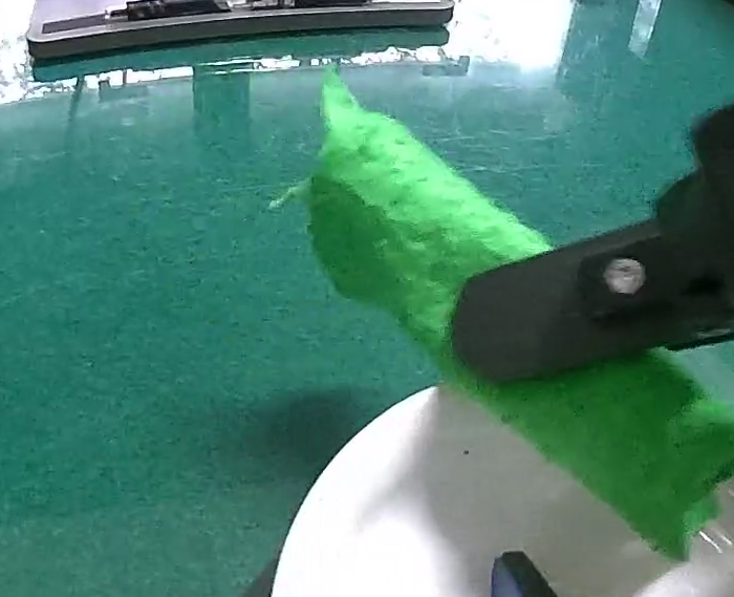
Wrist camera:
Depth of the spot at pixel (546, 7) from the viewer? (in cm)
About 45.1 centimetres
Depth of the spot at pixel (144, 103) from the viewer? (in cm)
About 33.0 centimetres
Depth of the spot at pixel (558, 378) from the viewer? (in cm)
About 12.4 centimetres
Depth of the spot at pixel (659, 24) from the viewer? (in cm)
About 46.2 centimetres
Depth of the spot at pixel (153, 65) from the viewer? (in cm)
About 35.6 centimetres
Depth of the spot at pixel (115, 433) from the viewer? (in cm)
About 20.2 centimetres
